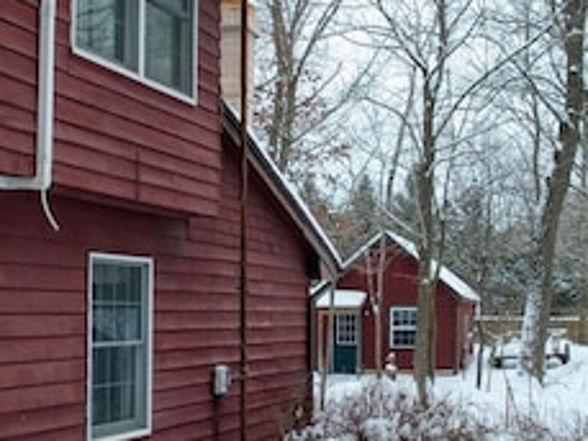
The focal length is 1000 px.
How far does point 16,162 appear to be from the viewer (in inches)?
222

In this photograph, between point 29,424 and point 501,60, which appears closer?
point 29,424

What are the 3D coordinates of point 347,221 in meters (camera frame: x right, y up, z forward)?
(1.69, -0.06, 31.40)

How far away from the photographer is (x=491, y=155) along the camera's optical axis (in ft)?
97.5

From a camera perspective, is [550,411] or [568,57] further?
[568,57]

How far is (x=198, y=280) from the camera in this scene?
8557 mm

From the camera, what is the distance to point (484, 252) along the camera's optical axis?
35630mm

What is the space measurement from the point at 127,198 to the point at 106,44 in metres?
1.02

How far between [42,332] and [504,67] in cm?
1651

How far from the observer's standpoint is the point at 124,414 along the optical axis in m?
7.55

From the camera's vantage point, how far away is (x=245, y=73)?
8983 millimetres

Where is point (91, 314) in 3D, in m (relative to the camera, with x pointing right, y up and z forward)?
(-1.43, -0.66, 7.07)

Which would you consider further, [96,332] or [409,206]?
[409,206]

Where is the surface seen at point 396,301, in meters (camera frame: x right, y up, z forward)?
(3.10, -2.45, 30.19)

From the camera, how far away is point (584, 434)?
33.6ft

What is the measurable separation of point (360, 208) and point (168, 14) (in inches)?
972

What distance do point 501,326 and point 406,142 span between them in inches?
568

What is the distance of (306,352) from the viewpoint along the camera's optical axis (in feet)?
35.6

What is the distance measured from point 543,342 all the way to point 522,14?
7.07 m

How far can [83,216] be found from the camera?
697 cm

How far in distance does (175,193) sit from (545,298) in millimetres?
15133

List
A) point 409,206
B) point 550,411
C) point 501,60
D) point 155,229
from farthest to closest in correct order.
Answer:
point 409,206, point 501,60, point 550,411, point 155,229

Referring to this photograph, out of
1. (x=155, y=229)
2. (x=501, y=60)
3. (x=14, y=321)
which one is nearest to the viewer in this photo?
(x=14, y=321)
